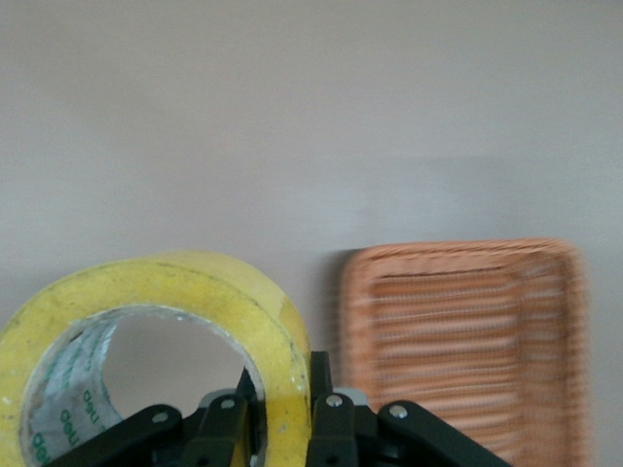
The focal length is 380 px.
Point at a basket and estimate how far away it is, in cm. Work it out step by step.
Location: (467, 341)
Edge pixels: (340, 357), (587, 352)
Apparent span = √((587 - 340)² + (357 - 352)²) = 247 px
True span ≈ 24.8 cm
Distance from the camera = focal length · true span / apparent span = 380 · 24.8 / 247 = 38.2 cm
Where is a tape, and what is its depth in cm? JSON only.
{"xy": [196, 292], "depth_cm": 11.6}
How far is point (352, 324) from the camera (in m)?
0.342
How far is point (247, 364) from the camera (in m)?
0.121
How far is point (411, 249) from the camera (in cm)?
35.2
